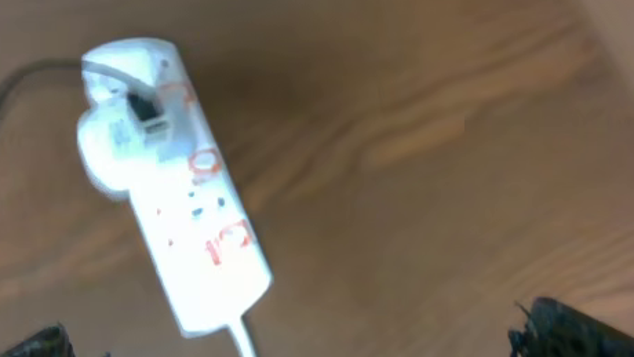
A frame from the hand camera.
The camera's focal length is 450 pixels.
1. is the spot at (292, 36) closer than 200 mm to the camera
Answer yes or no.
no
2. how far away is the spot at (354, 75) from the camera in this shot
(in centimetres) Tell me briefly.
The distance between the lens and the spot at (354, 75) is 37.2 cm.
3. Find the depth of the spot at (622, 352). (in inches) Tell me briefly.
The depth of the spot at (622, 352) is 2.8 in.
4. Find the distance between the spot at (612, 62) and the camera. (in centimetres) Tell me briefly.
The spot at (612, 62) is at a depth of 43.7 cm.
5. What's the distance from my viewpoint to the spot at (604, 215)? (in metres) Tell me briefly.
The spot at (604, 215) has a depth from the camera of 0.389 m.
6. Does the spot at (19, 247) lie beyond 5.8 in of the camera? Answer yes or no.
yes
